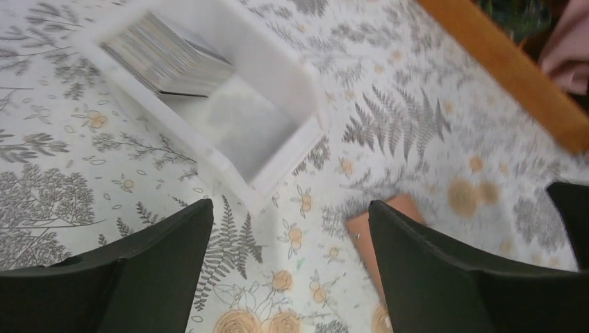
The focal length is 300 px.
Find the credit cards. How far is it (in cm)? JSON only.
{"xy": [167, 59], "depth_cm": 22.7}
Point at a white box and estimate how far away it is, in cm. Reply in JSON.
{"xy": [274, 66], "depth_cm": 26.7}
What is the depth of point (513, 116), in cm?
42.0
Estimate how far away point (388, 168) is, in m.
0.337
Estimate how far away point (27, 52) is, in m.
0.267
